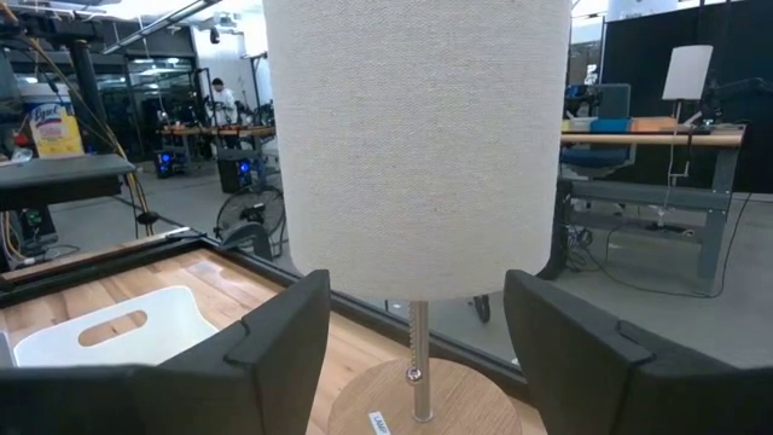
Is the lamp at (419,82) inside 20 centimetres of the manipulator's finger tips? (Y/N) Y
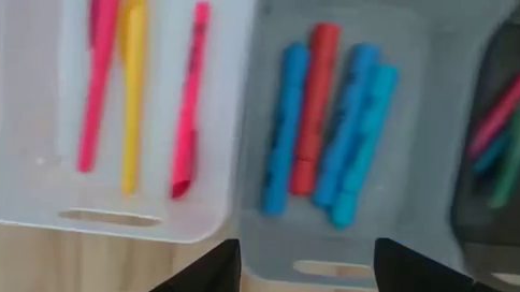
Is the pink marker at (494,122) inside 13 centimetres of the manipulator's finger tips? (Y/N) N
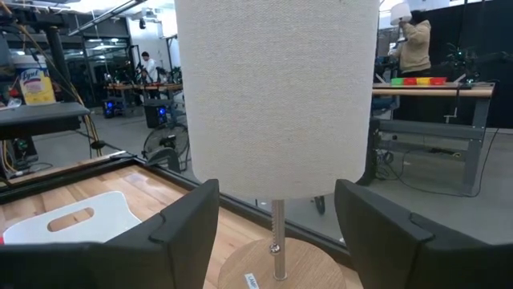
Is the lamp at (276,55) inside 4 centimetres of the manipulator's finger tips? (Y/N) N
